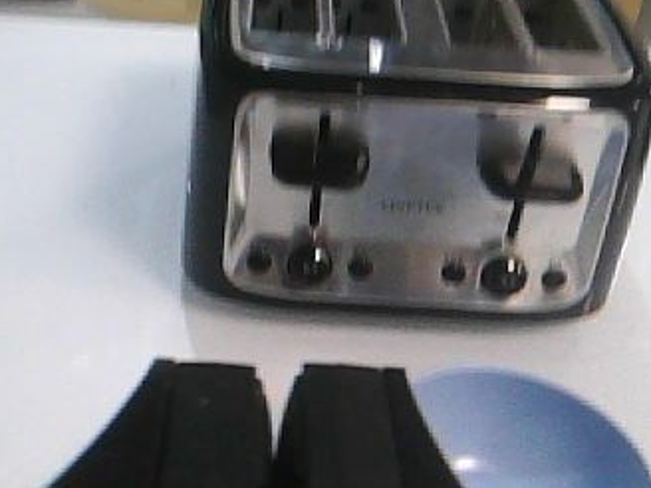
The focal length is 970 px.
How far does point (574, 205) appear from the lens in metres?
0.554

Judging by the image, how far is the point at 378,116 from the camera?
51.3 cm

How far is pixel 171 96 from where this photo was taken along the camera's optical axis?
0.815m

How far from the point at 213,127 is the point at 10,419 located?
0.191 metres

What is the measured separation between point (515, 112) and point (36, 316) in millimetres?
306

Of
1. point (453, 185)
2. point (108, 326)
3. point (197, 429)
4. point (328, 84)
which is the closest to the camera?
point (197, 429)

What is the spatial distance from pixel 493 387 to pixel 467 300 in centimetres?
8.7

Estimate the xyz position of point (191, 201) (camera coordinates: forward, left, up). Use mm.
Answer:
(559, 78, 25)

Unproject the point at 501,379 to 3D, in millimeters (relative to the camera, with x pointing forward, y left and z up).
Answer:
(505, -89, -69)

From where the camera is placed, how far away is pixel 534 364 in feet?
1.950

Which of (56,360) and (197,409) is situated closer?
(197,409)

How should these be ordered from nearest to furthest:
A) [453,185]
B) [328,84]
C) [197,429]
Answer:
[197,429] < [328,84] < [453,185]

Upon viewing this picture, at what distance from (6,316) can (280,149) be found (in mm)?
205

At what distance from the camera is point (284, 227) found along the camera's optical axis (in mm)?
561

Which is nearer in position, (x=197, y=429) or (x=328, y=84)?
(x=197, y=429)

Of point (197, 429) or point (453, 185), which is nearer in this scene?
point (197, 429)

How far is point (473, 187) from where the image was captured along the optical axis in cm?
54.7

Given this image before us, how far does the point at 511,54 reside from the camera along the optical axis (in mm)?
536

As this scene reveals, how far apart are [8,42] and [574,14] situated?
518mm

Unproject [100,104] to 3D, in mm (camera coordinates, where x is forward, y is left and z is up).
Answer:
(793, 186, 116)

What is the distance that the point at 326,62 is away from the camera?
511 millimetres

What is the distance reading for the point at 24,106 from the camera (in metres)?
0.780
